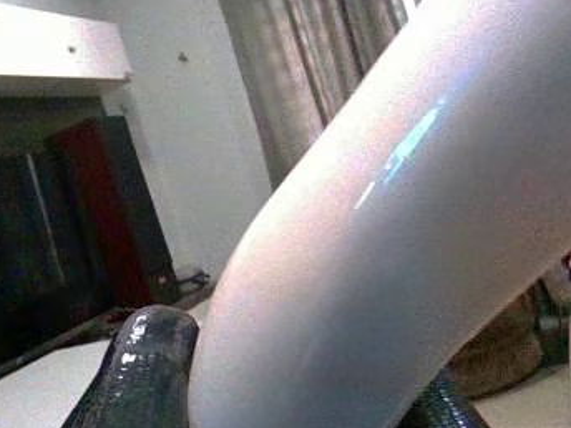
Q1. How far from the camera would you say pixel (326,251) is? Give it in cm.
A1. 6.1 cm, roughly.

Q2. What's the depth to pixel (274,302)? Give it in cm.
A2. Around 6.2 cm.

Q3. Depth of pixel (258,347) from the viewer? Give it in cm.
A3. Looks like 6.2 cm.

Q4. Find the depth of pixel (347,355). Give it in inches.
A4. 2.4 in from the camera.

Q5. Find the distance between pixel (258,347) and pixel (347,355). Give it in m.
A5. They're about 0.008 m apart.

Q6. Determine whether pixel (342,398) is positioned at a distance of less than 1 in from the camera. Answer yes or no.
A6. no

